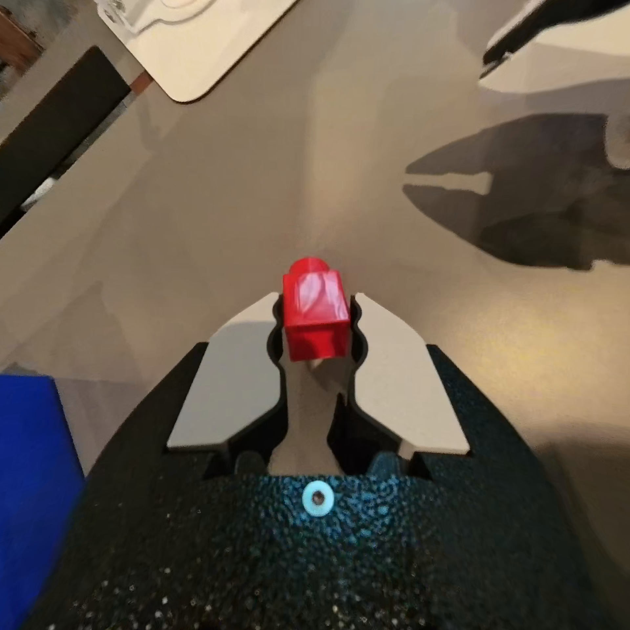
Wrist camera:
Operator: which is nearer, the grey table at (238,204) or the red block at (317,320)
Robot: the red block
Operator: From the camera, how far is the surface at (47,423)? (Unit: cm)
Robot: 20.3 cm
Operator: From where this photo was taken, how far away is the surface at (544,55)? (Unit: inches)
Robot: 3.5 in
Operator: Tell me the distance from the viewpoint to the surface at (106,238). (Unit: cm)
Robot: 23.8 cm
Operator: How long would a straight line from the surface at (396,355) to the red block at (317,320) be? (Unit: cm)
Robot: 4.3 cm
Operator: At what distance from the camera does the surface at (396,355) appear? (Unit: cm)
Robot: 8.9 cm
